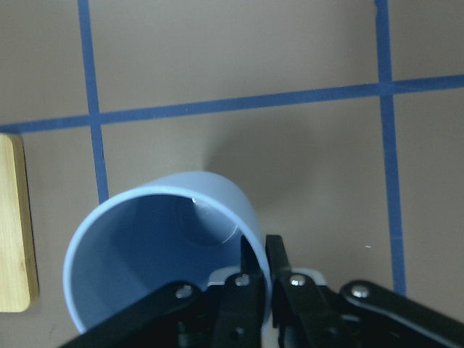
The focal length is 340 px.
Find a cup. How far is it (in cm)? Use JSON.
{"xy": [138, 246], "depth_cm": 18.3}
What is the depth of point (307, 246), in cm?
25.6
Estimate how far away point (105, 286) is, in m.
0.15
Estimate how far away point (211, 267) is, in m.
0.21
